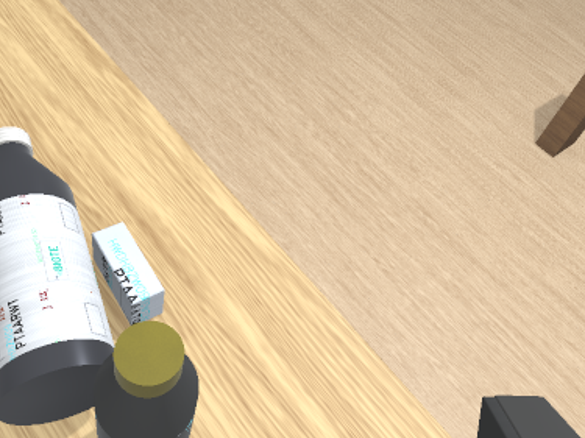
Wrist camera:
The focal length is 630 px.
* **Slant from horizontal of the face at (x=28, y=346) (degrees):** 18 degrees
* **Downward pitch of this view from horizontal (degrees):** 51 degrees
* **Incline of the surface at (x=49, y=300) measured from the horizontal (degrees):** 7 degrees
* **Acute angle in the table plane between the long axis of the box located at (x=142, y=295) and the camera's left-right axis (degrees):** 55 degrees
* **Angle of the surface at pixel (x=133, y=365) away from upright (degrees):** 90 degrees
